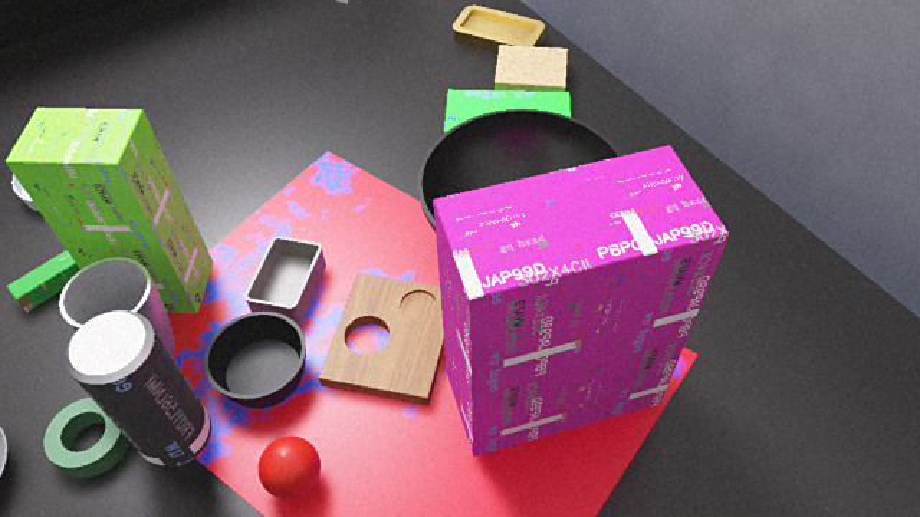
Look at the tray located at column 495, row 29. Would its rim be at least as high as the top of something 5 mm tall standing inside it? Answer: Yes.
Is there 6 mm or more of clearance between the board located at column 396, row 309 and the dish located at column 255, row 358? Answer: Yes.
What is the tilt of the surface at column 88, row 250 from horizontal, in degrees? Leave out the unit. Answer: 90
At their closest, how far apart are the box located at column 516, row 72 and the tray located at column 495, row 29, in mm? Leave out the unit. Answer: 10
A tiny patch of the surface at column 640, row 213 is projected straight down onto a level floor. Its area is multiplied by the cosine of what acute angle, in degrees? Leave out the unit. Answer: 0
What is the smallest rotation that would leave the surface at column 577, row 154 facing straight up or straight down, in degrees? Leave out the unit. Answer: 56
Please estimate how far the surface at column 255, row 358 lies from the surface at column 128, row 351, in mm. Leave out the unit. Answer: 153
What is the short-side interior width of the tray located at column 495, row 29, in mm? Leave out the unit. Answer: 37
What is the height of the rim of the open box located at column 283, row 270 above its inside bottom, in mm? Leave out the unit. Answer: 23
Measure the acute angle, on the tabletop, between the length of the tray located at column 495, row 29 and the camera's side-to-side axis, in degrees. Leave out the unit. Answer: 24
